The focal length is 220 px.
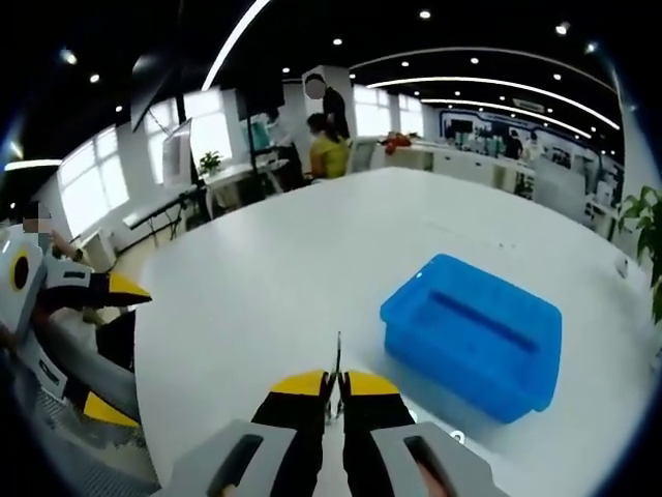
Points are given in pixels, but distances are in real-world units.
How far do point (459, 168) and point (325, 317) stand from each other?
8.361 feet

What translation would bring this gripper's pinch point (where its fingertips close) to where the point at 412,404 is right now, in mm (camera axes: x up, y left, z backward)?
(-53, -60, -19)

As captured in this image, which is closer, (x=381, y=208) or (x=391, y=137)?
(x=381, y=208)

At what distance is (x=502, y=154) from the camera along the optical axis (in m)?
3.182

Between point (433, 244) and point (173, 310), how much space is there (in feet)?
1.441

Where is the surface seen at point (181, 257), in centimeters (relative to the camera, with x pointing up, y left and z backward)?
(1.7, 34.6, -41.0)

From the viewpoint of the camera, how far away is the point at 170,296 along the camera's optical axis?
11.51 inches

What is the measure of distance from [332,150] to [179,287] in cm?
162.4

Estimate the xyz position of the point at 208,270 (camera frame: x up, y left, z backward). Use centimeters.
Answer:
(-1.1, 22.6, -34.8)

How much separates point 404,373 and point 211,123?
4.534 meters

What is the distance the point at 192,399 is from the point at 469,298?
313 millimetres

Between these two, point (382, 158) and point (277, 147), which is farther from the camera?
point (382, 158)

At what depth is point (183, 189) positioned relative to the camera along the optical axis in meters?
0.557

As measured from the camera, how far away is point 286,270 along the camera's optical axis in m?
0.325

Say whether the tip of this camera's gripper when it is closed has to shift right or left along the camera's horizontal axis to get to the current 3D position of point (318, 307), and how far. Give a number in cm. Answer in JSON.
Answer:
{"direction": "left", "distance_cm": 2.3}

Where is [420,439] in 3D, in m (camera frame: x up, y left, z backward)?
(-0.051, -0.025, -0.045)

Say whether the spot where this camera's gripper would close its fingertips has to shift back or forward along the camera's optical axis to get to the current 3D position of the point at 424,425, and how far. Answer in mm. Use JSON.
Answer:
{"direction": "back", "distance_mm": 74}

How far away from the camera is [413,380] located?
6.45 inches

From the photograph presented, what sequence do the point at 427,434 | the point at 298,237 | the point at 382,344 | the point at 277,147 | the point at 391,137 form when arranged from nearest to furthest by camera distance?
the point at 427,434 < the point at 382,344 < the point at 298,237 < the point at 277,147 < the point at 391,137

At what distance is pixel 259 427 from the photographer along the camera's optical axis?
0.050 meters

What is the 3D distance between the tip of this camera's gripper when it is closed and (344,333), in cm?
9.3

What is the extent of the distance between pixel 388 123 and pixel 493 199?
202.88 inches

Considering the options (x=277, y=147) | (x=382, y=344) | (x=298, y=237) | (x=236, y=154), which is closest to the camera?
(x=382, y=344)

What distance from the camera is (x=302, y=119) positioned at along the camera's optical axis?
3.684 metres

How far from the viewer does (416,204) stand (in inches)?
20.57

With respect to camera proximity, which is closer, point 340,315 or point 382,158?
point 340,315

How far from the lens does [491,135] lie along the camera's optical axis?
3192mm
